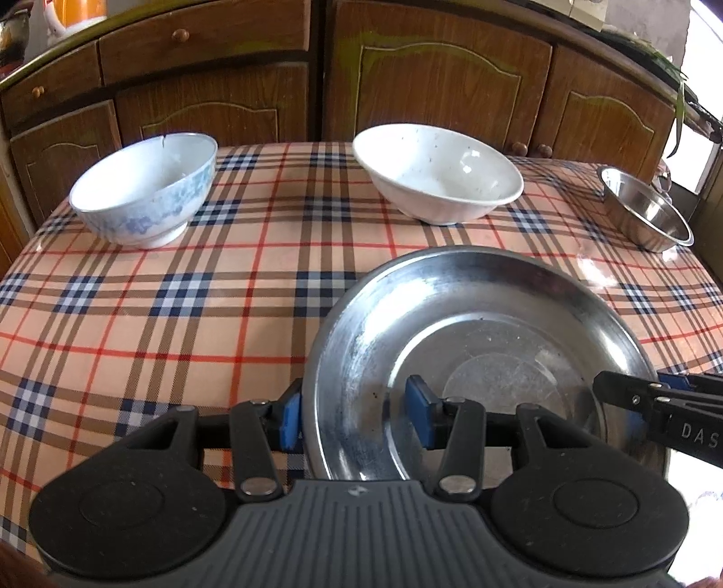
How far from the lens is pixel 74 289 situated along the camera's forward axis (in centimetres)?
20.2

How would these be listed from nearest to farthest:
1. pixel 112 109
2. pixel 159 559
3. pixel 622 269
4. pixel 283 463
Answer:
pixel 159 559, pixel 283 463, pixel 622 269, pixel 112 109

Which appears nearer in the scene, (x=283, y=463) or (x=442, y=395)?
(x=283, y=463)

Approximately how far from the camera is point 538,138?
51.3cm

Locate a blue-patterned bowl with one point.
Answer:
[144,194]

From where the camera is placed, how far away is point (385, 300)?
187mm

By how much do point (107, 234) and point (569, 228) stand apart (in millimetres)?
429

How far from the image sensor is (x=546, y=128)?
494 millimetres

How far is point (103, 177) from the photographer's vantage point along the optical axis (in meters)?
0.22

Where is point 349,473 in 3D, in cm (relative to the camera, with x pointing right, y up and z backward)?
(-0.4, -7.0, -13.2)

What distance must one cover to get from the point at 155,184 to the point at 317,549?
321 millimetres

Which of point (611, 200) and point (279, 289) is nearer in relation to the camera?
point (279, 289)

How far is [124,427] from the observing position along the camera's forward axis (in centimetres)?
14.7

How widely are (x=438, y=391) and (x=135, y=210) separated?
21.8cm

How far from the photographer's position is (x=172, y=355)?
0.595 feet

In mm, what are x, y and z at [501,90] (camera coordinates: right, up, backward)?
(241, 372, -450)

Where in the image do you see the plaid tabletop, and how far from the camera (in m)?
[180, 316], 0.200 m

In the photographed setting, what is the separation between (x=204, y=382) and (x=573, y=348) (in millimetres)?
227

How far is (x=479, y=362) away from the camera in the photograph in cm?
18.4
